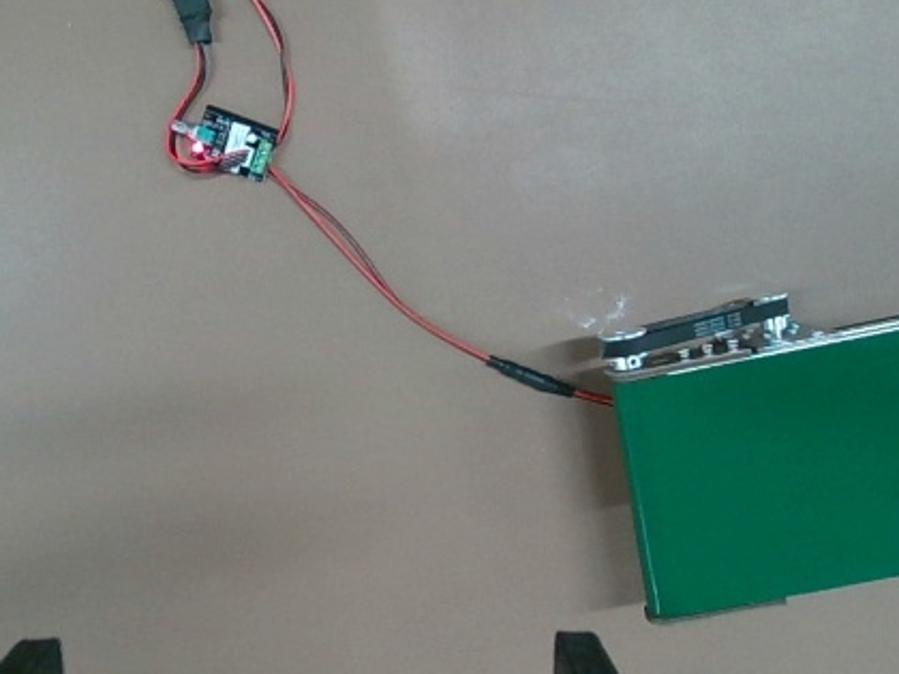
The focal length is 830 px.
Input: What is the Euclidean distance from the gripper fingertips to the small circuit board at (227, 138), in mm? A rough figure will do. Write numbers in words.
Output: four hundred fifteen millimetres
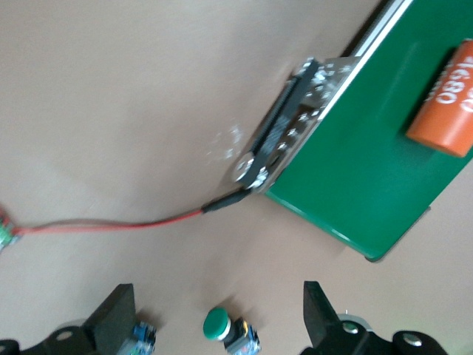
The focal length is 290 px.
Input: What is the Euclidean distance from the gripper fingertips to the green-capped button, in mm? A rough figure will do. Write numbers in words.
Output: two hundred nineteen millimetres
